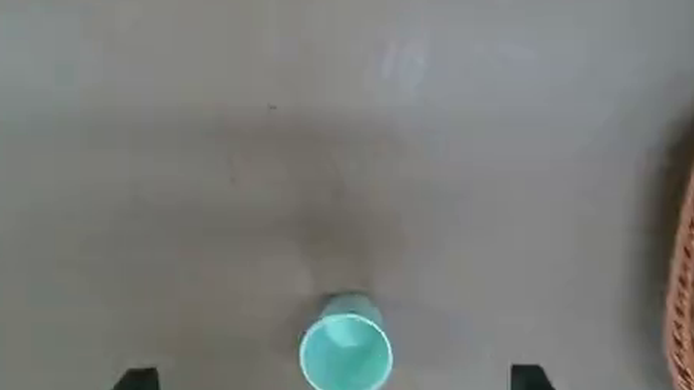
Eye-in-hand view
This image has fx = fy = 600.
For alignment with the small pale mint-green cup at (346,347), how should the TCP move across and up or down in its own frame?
left: 1.9 centimetres / down: 16.9 centimetres
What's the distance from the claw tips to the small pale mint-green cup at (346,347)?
approximately 42.8 centimetres
